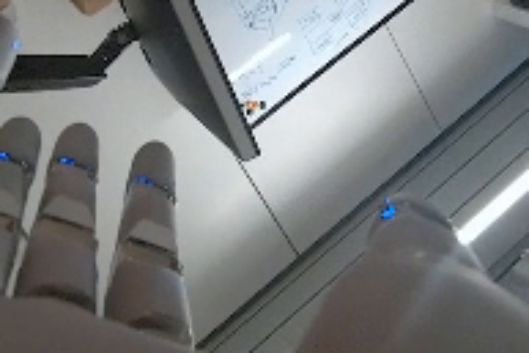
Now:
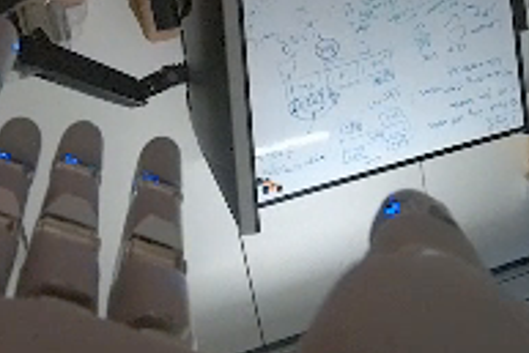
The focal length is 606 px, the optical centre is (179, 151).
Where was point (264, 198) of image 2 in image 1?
[252, 119]
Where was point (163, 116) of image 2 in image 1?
[127, 88]
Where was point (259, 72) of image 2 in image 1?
[205, 1]
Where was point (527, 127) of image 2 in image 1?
out of view
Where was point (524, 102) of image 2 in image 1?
out of view
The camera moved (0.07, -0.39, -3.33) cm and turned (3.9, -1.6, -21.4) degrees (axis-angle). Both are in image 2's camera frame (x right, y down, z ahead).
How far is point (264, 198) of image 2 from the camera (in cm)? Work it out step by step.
Match in image 1: (252, 119)
Lens distortion: small
With the camera's turn undone = (252, 119) rotated by (-3.9, 1.6, 21.4) degrees = (268, 191)
Shift in y = 191 - 198 = -7 px, too small to triangulate
Depth by eye ≈ 235.9 cm
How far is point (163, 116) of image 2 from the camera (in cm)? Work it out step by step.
Match in image 1: (127, 88)
Lens distortion: small
With the camera's turn undone = (127, 88) rotated by (-3.9, 1.6, 21.4) degrees = (163, 117)
Shift in y = 117 - 116 = 1 px, too small to triangulate
Depth by eye ≈ 252.9 cm
